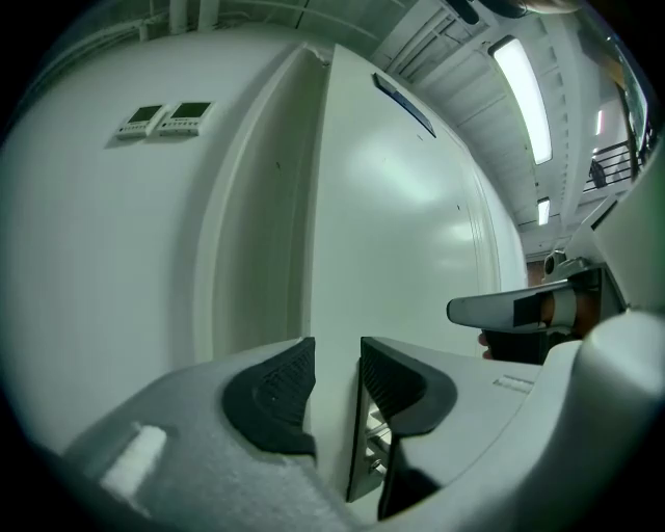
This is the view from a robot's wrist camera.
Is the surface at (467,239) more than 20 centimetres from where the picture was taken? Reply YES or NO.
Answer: YES
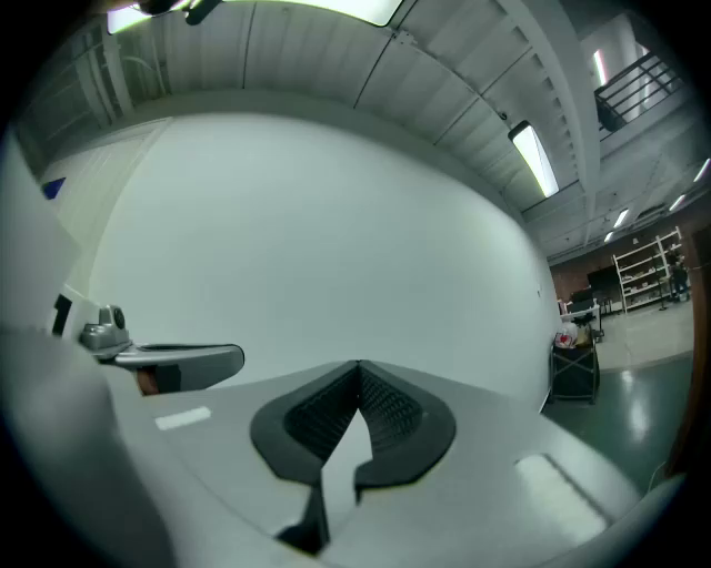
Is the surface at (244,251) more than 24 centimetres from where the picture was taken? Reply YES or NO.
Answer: YES
